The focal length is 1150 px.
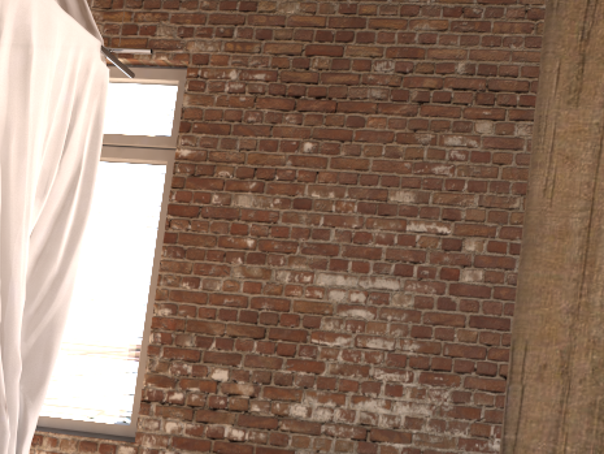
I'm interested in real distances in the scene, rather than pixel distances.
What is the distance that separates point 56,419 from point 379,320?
1.62m

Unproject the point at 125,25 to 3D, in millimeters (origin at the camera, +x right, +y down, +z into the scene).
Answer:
(-852, -963, 5665)

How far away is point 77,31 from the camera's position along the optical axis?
11.2 feet

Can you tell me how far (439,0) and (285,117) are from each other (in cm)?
88

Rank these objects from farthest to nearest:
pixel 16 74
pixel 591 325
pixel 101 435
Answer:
pixel 101 435 > pixel 16 74 > pixel 591 325

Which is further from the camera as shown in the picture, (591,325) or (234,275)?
(234,275)

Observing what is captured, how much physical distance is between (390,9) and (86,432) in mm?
2410

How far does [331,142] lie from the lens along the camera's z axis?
527 centimetres

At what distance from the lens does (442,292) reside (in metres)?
4.98

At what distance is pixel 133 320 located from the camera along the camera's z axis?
17.8 ft

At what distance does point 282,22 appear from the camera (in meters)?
5.46

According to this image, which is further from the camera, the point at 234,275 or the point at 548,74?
the point at 234,275

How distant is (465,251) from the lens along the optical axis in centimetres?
500

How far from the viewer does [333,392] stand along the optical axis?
5.02 metres

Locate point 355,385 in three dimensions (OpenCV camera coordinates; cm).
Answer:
(24, 70, 499)

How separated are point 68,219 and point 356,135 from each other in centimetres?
208

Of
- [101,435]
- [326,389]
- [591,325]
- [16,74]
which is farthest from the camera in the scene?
[101,435]

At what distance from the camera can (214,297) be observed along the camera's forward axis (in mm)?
5248

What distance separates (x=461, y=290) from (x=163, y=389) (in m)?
1.43

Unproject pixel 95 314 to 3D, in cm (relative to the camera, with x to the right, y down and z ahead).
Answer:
(-98, 42, 549)

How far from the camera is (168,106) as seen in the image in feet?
18.4

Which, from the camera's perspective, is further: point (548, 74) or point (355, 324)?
point (355, 324)

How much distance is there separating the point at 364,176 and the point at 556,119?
9.40ft
